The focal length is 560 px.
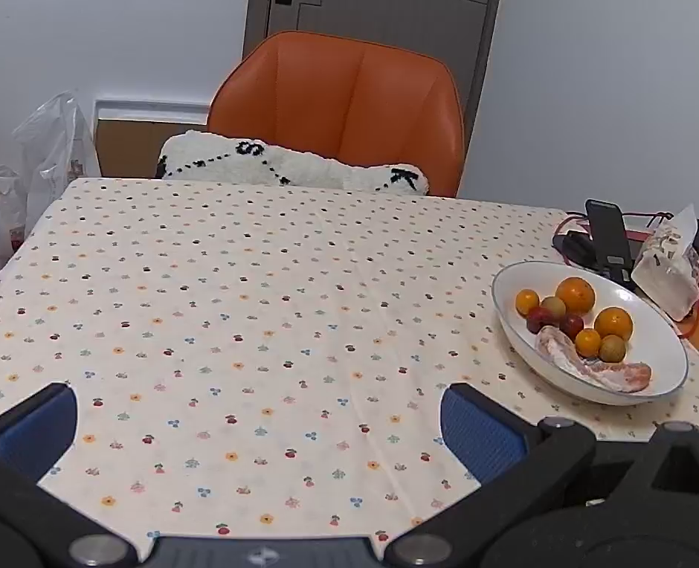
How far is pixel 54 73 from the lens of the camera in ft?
5.141

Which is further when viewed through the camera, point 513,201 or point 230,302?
point 513,201

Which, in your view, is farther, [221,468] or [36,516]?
[221,468]

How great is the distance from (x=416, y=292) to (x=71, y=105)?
4.705 ft

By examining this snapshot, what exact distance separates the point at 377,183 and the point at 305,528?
718 mm

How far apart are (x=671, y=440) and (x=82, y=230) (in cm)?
54.2

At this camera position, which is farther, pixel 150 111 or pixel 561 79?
pixel 150 111

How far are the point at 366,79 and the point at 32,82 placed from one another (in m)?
1.264

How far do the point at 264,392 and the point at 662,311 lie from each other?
1.628ft

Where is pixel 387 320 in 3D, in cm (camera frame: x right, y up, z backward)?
(3.3, -3.2, -48.0)

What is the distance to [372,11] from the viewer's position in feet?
5.675

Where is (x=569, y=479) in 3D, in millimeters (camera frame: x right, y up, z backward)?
(38, -32, -83)

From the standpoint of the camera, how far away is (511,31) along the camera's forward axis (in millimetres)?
1737

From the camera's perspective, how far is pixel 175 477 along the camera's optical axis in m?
0.298

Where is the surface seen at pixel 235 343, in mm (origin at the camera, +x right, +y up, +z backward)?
(-87, -46, -416)

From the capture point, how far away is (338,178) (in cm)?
94.3

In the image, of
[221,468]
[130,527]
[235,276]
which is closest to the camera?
[130,527]

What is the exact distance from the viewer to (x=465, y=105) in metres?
1.989

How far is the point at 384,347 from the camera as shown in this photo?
17.57 inches

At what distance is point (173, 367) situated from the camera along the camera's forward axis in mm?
378

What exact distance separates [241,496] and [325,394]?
0.109 metres

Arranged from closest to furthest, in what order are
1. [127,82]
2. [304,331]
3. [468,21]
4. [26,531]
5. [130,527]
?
1. [26,531]
2. [130,527]
3. [304,331]
4. [127,82]
5. [468,21]

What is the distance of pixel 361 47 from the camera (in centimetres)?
101.6
